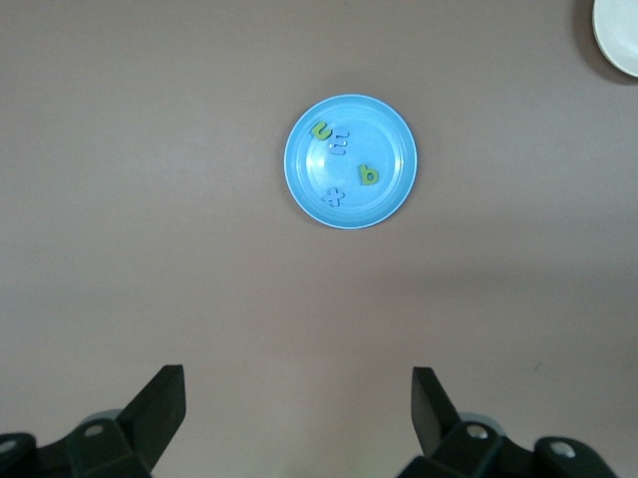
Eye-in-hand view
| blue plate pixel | (x=389, y=140) |
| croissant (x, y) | No croissant visible |
